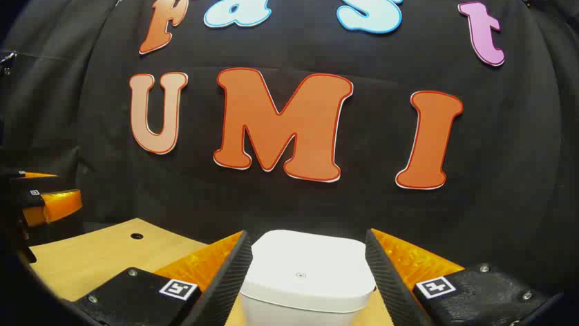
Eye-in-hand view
<question>Estimate the distance from the camera to the bin at (308, 289). Round it.</question>
<answer>Roughly 9 inches.</answer>
<question>The surface at (185, 228) farther than the surface at (309, 214) by? Round it.</question>
<answer>The surface at (185, 228) is farther by 5 inches.</answer>
<question>distance the bin at (308, 289) and the surface at (405, 185)
Round it.</question>
<answer>16 inches</answer>
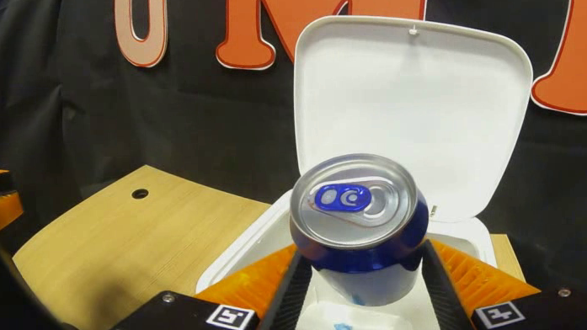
<question>Estimate the distance from the camera to the pop can at (360, 225). Round it.</question>
<answer>Roughly 4 inches.</answer>
<question>The surface at (246, 143) farther than the surface at (504, 302) by? Round it.</question>
<answer>The surface at (246, 143) is farther by 19 inches.</answer>
<question>distance the pop can at (360, 225) and the surface at (539, 23)
Round it.</question>
<answer>14 inches</answer>
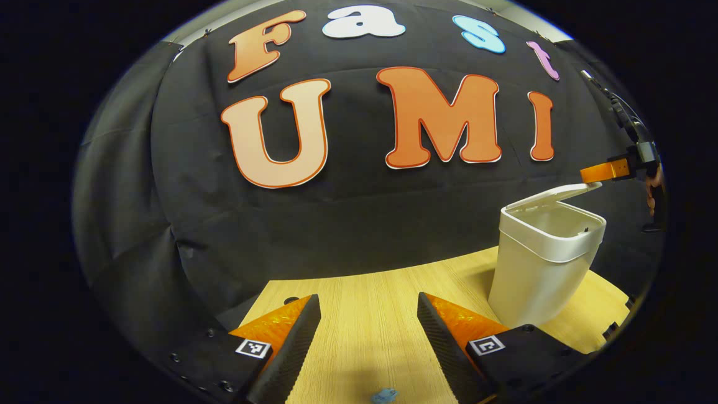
<question>Estimate the distance from the camera to the wooden desktop at (367, 312). Round it.</question>
<answer>Roughly 17 inches.</answer>
<question>The surface at (229, 120) farther than the surface at (536, 234) by? Round it.</question>
<answer>The surface at (229, 120) is farther by 10 inches.</answer>
<question>distance the surface at (320, 334) and the wooden desktop at (367, 312)
Round it.</question>
<answer>5 inches</answer>
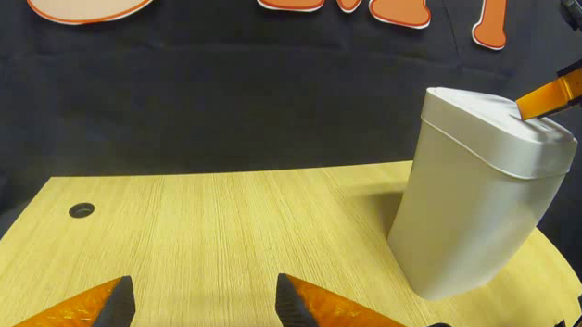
<question>Estimate the distance from the camera to the surface at (368, 220). Round it.</question>
<answer>Roughly 21 inches.</answer>
<question>distance the surface at (245, 89) and the surface at (340, 193)
Round it.</question>
<answer>12 inches</answer>
